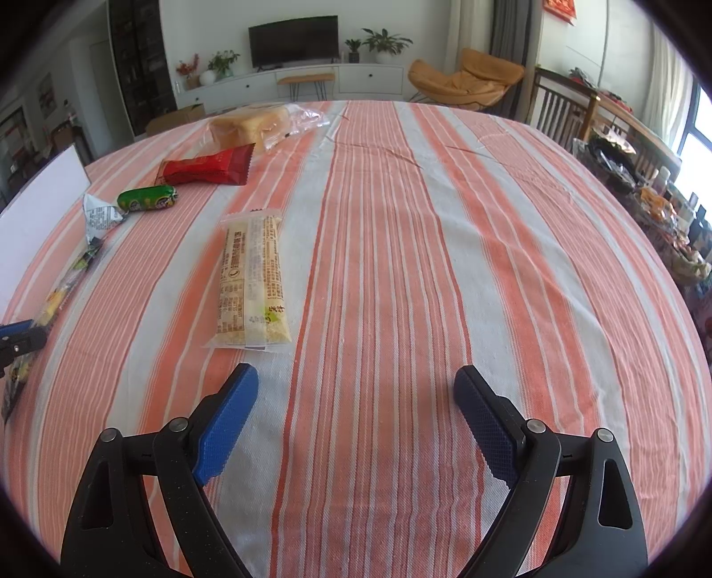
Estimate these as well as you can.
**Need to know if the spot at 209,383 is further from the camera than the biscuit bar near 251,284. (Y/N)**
N.

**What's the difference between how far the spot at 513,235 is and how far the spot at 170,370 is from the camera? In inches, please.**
Approximately 2.3 in.

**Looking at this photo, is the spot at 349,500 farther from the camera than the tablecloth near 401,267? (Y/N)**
N.

